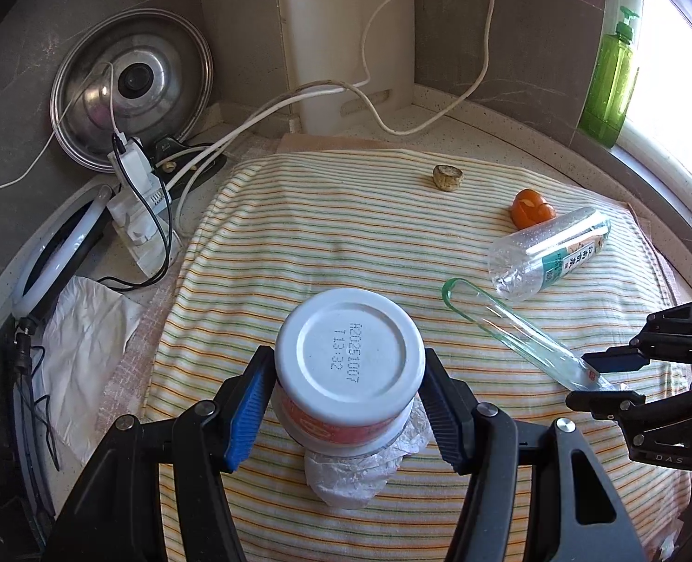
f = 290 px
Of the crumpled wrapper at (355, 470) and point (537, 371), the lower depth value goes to the crumpled wrapper at (355, 470).
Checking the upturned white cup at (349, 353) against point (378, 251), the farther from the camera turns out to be point (378, 251).
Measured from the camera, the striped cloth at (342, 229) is 26 cm away.
